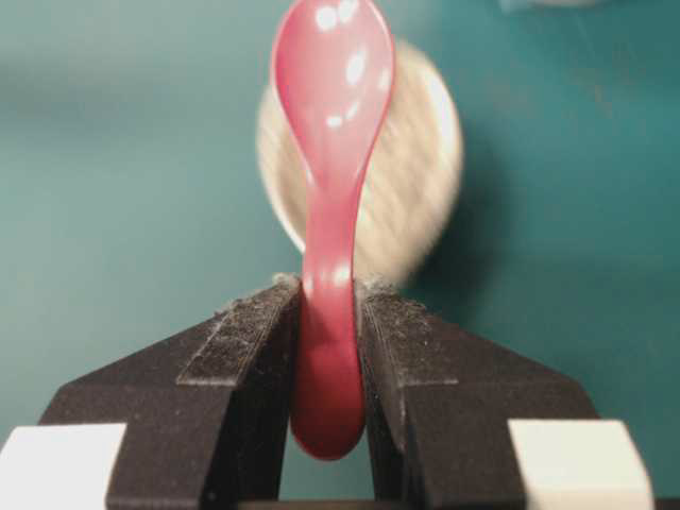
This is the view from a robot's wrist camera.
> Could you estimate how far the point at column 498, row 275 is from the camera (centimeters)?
22.0
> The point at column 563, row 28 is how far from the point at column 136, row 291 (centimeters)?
19.0
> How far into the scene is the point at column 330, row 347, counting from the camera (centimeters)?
15.4
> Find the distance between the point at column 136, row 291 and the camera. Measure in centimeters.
24.4
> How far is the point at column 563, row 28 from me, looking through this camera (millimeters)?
269
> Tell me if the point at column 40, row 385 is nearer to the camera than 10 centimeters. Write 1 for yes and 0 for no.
0
